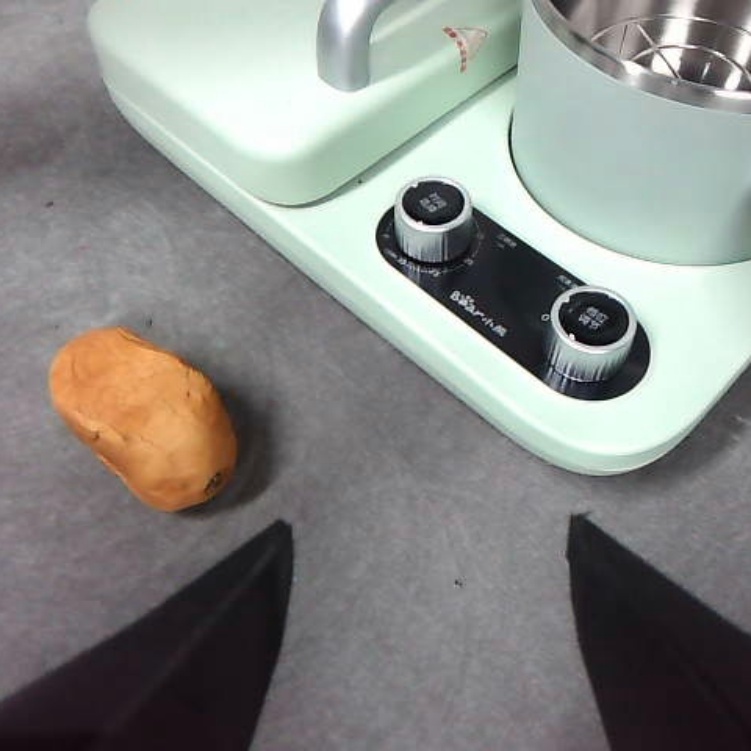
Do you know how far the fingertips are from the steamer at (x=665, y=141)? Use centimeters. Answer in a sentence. Distance from the claw tips to the steamer at (x=665, y=141) is estimated at 19.3 cm.
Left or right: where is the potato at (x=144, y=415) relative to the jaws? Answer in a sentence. Compared with the jaws, the potato at (x=144, y=415) is off to the left.
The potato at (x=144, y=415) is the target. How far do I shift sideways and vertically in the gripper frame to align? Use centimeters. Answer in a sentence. To line the gripper up with the potato at (x=144, y=415) in its own frame, it should move 11.2 cm left and 4.4 cm down.
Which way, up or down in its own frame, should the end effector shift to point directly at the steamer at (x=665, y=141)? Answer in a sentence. In the gripper's frame, pointing straight at the steamer at (x=665, y=141) requires the gripper to move up.
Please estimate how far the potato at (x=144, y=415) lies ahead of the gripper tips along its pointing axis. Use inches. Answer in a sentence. In the pointing direction, the distance still to close between the jaws and the potato at (x=144, y=415) is 5.8 in.
